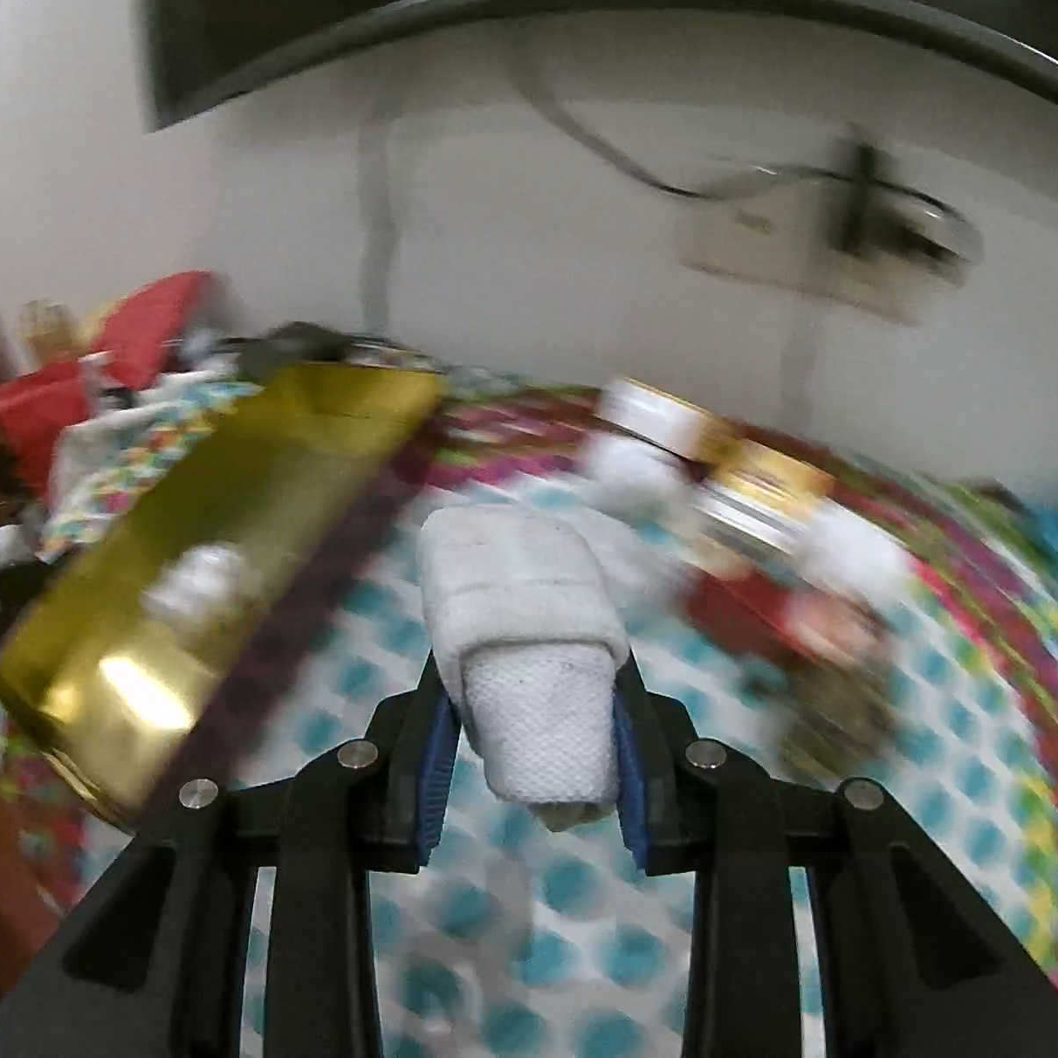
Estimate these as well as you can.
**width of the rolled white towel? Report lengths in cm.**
3.8 centimeters

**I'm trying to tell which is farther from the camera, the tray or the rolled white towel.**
the tray

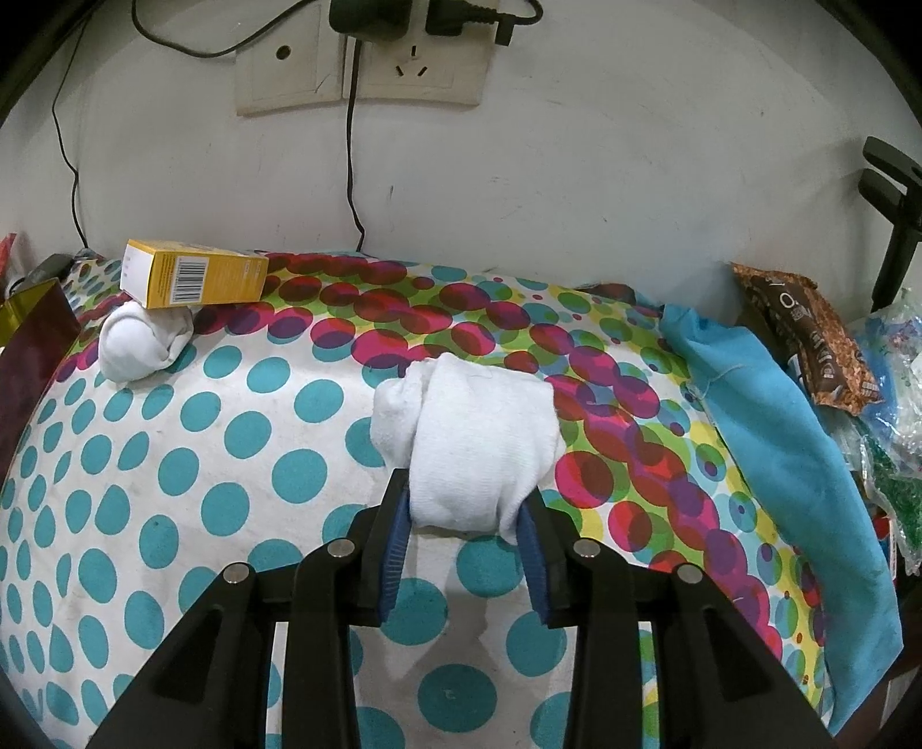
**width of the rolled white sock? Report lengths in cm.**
6.7 centimeters

